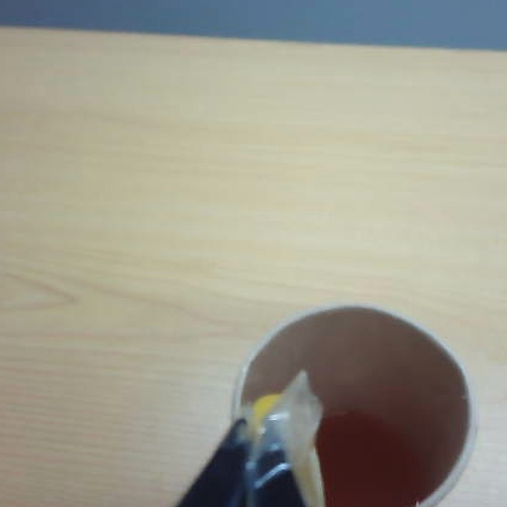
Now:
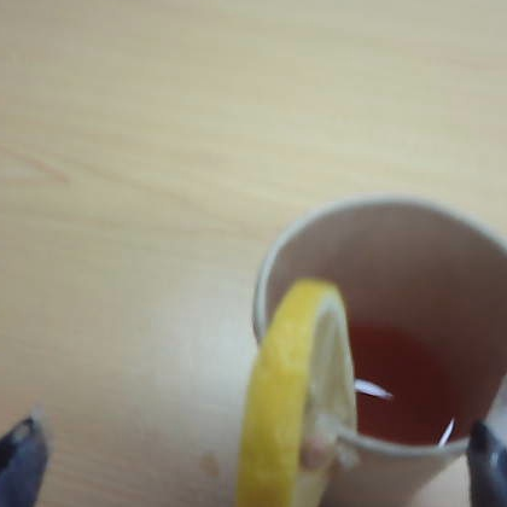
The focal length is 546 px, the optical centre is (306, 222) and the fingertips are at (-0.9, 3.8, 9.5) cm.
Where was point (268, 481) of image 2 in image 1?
out of view
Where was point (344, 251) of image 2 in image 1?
[309, 353]
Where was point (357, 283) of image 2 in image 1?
[325, 377]
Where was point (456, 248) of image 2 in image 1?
[400, 345]
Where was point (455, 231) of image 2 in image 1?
[397, 330]
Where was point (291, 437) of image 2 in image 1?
out of view
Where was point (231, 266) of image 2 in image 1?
[223, 364]
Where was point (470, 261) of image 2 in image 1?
[411, 355]
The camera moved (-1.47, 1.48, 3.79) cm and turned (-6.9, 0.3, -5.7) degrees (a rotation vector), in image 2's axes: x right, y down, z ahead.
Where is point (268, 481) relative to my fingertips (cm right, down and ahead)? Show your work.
Same point in image 1: out of view, so can't triangulate
Depth ≈ 8.7 cm
Right of the camera = (x - centre x) * depth / focal length = (268 - 306) * 8.7 / 546 = -0.6 cm
Down from the camera = (y - centre y) * depth / focal length = (481 - 222) * 8.7 / 546 = 4.1 cm
From the fingertips = (right, down, depth) - fingertips = (-0.6, 4.1, 8.7) - (-0.9, 3.8, 9.5) = (0.3, 0.3, -0.8) cm
Between the fingers? yes
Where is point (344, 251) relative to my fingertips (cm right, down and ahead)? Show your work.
Same point in image 1: (309, 353)
Lens distortion: small
With the camera's turn undone = (309, 353) rotated by (6.9, -0.3, 5.7) degrees = (297, 285)
Disparity in x = 297 - 344 = -47 px
Pixels from centre = 297 - 306 = -9 px
Depth = (focal length * move right - pixels from centre * move ahead) / disparity = (546 * (-1.47) - (-9) * 3.79) / (-47) = (-802.62 - (-34.11)) / (-47) = -768.51 / (-47) = 16.4 cm
Right of the camera = (x - centre x) * depth / focal length = (344 - 306) * 16.4 / 546 = 1.1 cm
Down from the camera = (y - centre y) * depth / focal length = (251 - 222) * 16.4 / 546 = 0.9 cm
From the fingertips = (right, down, depth) - fingertips = (1.1, 0.9, 16.4) - (-0.9, 3.8, 9.5) = (2.0, -2.9, 6.9) cm
Between the fingers? no
